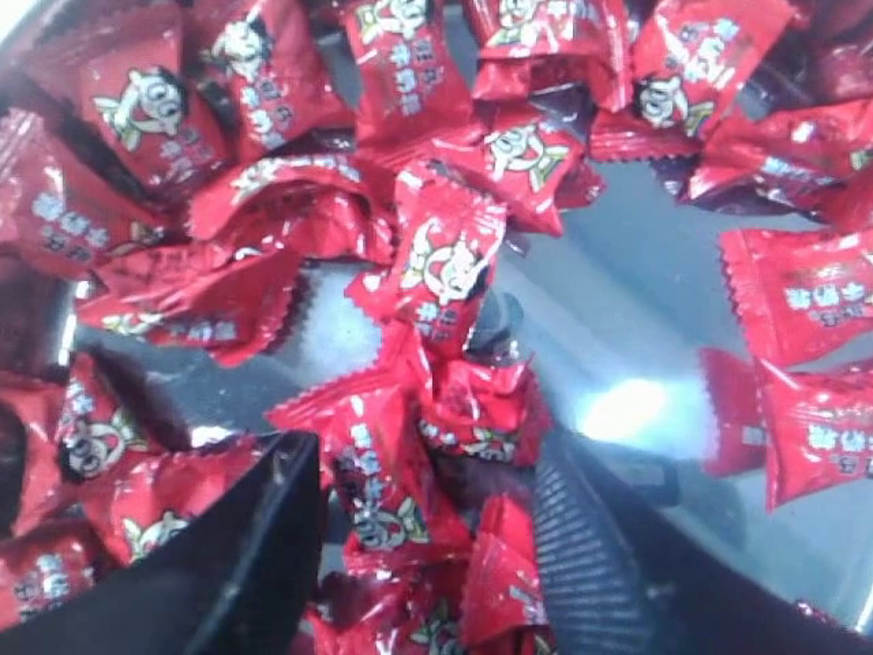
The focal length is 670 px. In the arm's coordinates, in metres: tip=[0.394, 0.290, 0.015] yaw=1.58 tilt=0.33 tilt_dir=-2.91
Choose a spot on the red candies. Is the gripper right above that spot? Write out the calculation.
Red candies: pixel (444, 266)
Spot straight below the gripper: (433, 466)
Gap right in the picture ≈ 0.001 m
Gap up in the picture ≈ 0.038 m
Picture right, in the arm's axes = (cos(yaw), sin(yaw)) = (cos(1.58), sin(1.58)) = (-0.009, 1.000)
Picture up, in the arm's axes = (-sin(yaw), cos(yaw)) = (-1.000, -0.009)
Move = gap right × picture right + gap up × picture up = 0.001 × (-0.009, 1.000) + 0.038 × (-1.000, -0.009) = (-0.038, 0.001) m
New position = tip + move = (0.394, 0.290) + (-0.038, 0.001) = (0.356, 0.291) m
Distance to move = √((-0.038)² + 0.001²) = 0.038 m
Lined up (within 0.02 m)? 0.038 ≥ 0.02, so no
